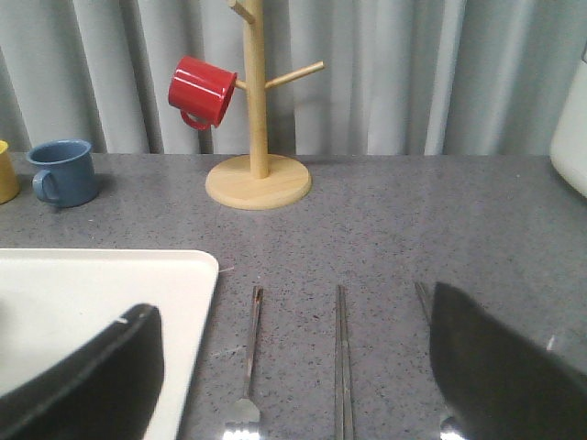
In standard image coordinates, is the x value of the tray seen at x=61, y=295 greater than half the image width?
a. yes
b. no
b.
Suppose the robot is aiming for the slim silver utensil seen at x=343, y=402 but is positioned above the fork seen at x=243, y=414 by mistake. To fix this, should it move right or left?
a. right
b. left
a.
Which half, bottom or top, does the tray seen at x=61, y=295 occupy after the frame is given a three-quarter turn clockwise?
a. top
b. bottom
b.
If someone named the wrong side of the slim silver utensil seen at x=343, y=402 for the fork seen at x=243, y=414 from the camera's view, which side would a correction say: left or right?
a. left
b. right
a.
